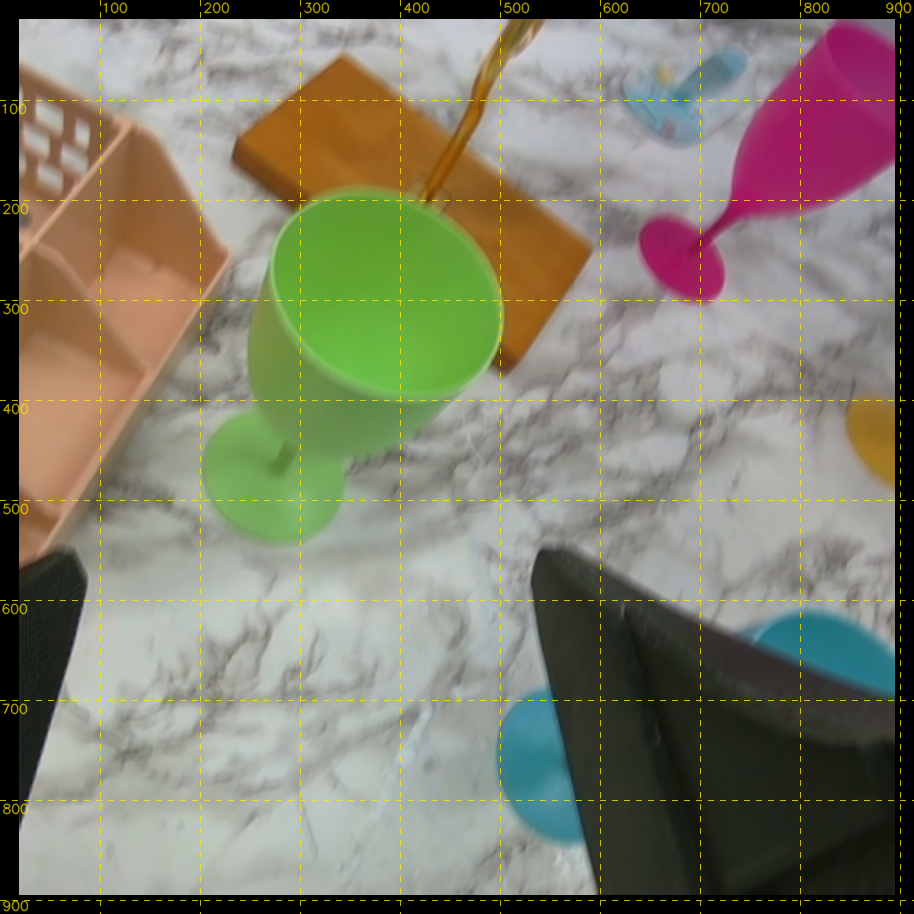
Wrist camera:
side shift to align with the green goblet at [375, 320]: Right 2.2cm
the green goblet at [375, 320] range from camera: 32.6cm
